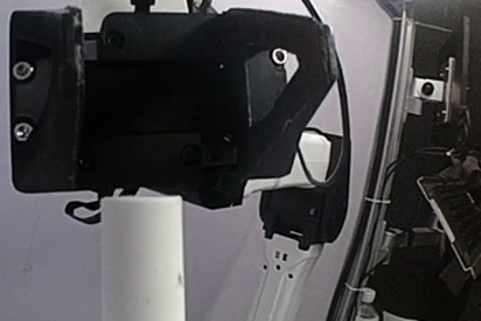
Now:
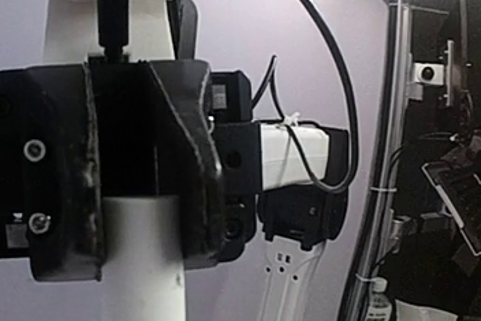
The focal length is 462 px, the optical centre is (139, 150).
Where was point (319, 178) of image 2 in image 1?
[318, 181]
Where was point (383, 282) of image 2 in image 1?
[371, 292]
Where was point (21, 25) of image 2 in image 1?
hidden
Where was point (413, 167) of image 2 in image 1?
[407, 180]
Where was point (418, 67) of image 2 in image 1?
[419, 82]
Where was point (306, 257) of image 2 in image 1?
[303, 256]
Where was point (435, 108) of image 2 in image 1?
[433, 124]
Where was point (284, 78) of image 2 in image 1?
hidden
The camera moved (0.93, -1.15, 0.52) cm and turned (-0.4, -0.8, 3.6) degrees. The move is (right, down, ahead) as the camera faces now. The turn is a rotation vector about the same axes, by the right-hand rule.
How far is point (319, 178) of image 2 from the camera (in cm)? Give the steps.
Same point in image 1: (318, 181)
Lens distortion: too large to triangulate
Depth by eye ≈ 43.7 cm
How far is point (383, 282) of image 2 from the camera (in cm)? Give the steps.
Same point in image 1: (371, 292)
Lens distortion: too large to triangulate
Depth by eye ≈ 74.1 cm
